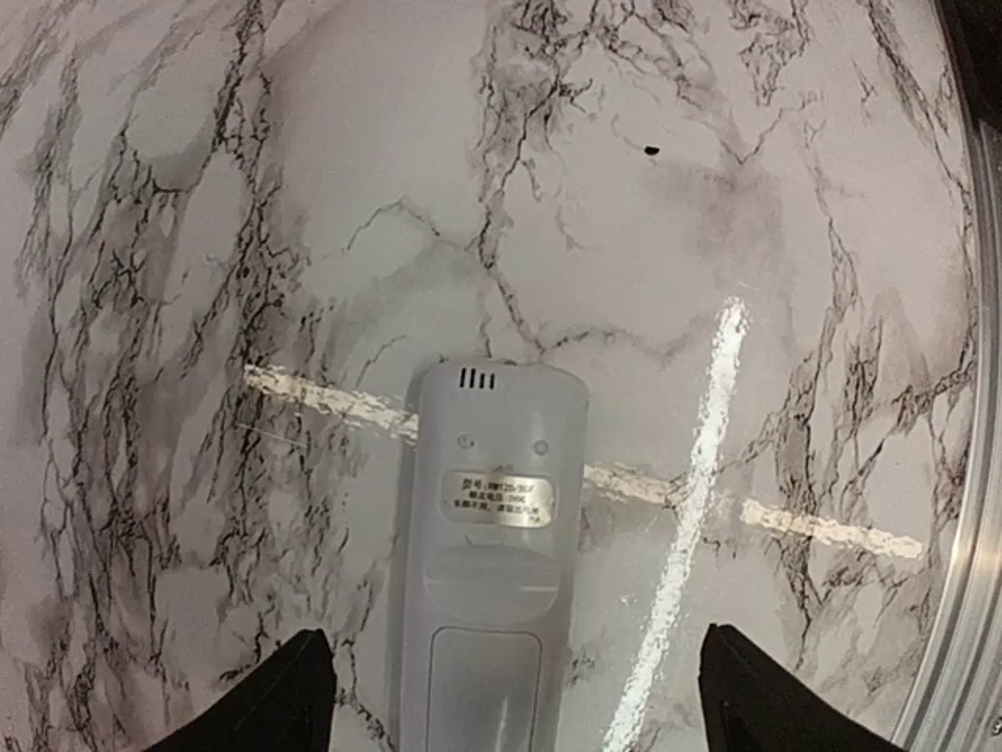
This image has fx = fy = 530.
- Width of the silver label located at x=475, y=497 please.
- Just about 1.2 centimeters.
